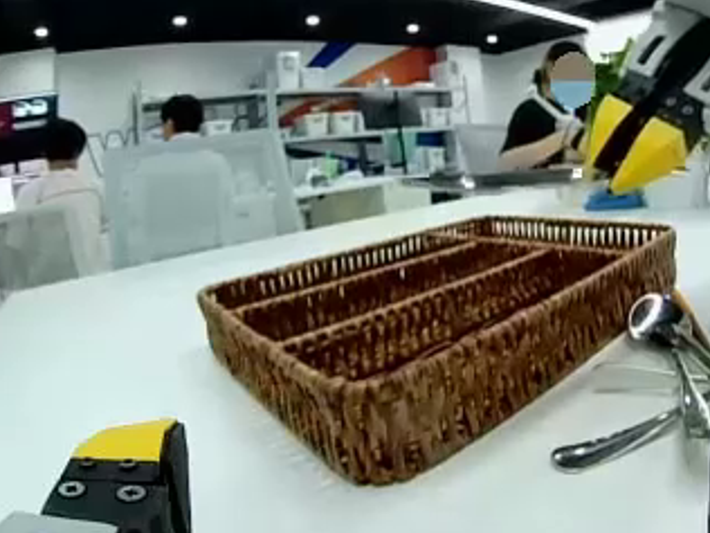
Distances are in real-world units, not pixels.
Q1. need distance point (284, 432) to point (515, 253)
A1. approx. 248 mm

Q2. Depth to point (437, 315), please.
A2. approx. 322 mm

Q3. Find the depth of point (284, 432).
A3. approx. 241 mm

